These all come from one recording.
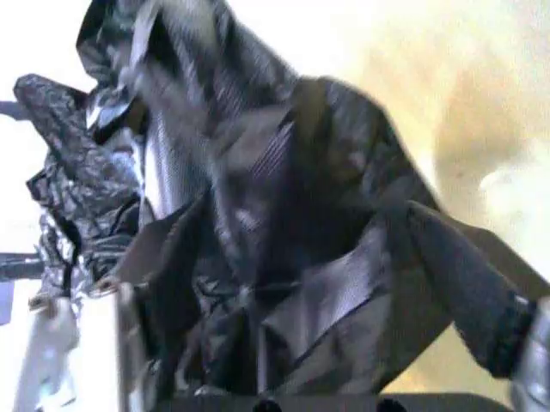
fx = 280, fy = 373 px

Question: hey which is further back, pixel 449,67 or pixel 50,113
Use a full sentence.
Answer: Of the two, pixel 449,67 and pixel 50,113, the farther is pixel 50,113.

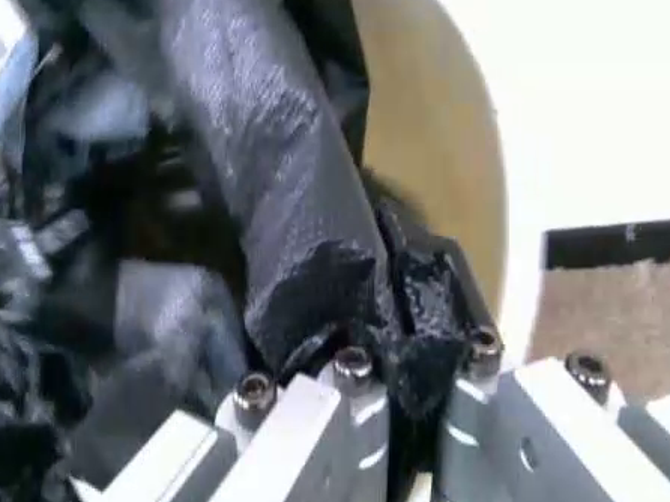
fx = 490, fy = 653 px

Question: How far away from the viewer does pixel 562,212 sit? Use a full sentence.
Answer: The distance between the lens and pixel 562,212 is 62 cm.

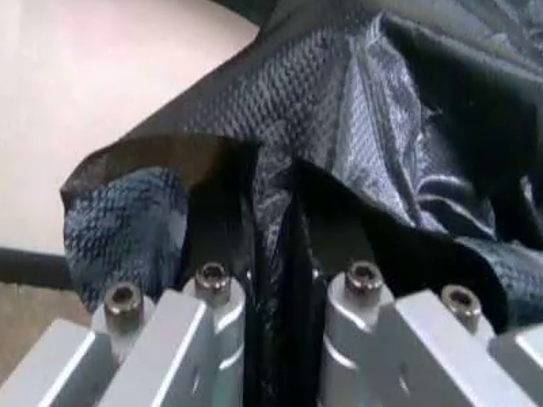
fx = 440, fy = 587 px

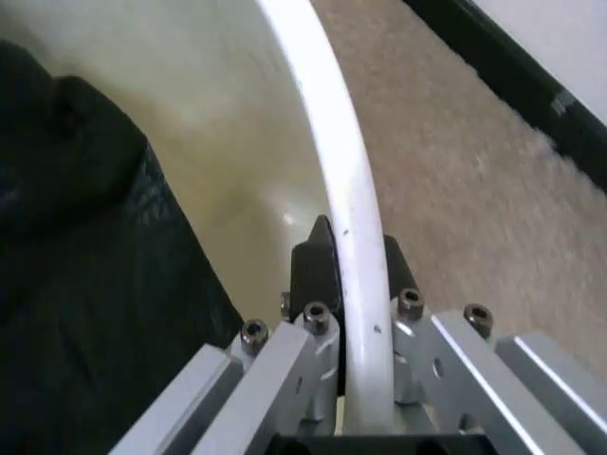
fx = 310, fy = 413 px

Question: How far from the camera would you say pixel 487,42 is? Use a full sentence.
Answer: Pixel 487,42 has a depth from the camera of 33 cm.

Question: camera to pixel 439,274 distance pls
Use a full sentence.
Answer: Pixel 439,274 lies at roughly 35 cm from the camera.

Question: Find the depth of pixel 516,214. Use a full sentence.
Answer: The distance between the lens and pixel 516,214 is 35 cm.

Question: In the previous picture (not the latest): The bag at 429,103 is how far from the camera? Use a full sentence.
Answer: From where the picture was taken, the bag at 429,103 is about 12 cm away.

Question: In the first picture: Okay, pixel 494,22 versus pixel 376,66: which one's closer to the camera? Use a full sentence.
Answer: When pixel 494,22 and pixel 376,66 are compared by distance to the camera, the closer is pixel 494,22.

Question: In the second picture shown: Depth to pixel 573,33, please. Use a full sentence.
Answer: The distance from the camera to pixel 573,33 is 49 cm.

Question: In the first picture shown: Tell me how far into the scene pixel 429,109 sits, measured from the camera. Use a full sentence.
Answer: Pixel 429,109 appears at a camera distance of 32 cm.

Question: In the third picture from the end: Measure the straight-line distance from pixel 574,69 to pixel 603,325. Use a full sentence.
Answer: In the real scene, pixel 574,69 and pixel 603,325 are separated by 25 cm, point to point.

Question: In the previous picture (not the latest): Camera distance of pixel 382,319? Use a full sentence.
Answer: The z-distance from the camera to pixel 382,319 is 8 cm.

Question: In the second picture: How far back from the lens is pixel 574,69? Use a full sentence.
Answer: Pixel 574,69 has a depth from the camera of 51 cm.

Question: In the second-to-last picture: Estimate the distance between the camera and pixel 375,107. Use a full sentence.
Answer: Looking through the camera, pixel 375,107 is about 11 cm away.

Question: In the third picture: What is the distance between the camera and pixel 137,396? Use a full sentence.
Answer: The image puts pixel 137,396 at a depth of 6 cm.

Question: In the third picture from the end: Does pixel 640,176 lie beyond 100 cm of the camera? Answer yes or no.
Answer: No

